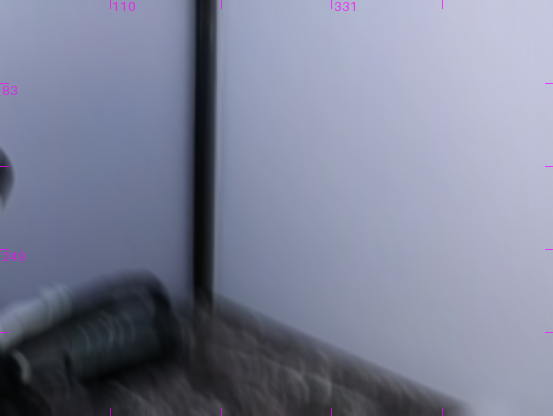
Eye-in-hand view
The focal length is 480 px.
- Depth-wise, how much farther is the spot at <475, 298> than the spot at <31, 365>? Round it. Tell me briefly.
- 41 cm farther.
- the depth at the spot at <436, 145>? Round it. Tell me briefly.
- Maybe 61 cm.
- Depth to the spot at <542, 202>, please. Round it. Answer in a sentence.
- The camera is 52 cm from the spot at <542, 202>.
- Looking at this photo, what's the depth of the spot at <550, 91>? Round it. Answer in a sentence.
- The depth is 50 cm.
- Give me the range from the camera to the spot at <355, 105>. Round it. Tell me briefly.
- Somewhere near 69 cm.
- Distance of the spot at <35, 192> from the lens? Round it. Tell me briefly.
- Somewhere near 68 cm.
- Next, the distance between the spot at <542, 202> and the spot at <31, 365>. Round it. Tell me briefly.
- About 55 cm, straight-line.
